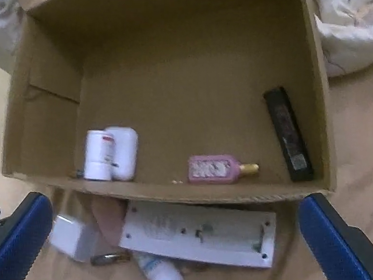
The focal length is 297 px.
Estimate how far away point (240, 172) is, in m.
0.243
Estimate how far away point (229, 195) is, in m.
0.171
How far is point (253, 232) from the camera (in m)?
0.207
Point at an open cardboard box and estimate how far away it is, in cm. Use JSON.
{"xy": [322, 86], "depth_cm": 14.2}
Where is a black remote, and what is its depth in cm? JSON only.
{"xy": [289, 134], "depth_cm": 23.1}
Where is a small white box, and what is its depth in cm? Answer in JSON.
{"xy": [74, 235], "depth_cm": 26.2}
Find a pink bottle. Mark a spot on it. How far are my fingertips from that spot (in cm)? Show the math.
Where the fingertips would meet: at (180, 193), depth ≈ 12.9 cm
Pink bottle: at (214, 169), depth ≈ 24.8 cm
Ahead = object depth - fingertip depth = 24.8 - 12.9 = 11.9 cm
Right of the fingertips ≈ 3.0 cm
Down from the fingertips ≈ 1.3 cm
Straight-line distance = √(ahead² + right² + down²) = √(11.9² + 3.0² + 1.3²) = 12.3 cm
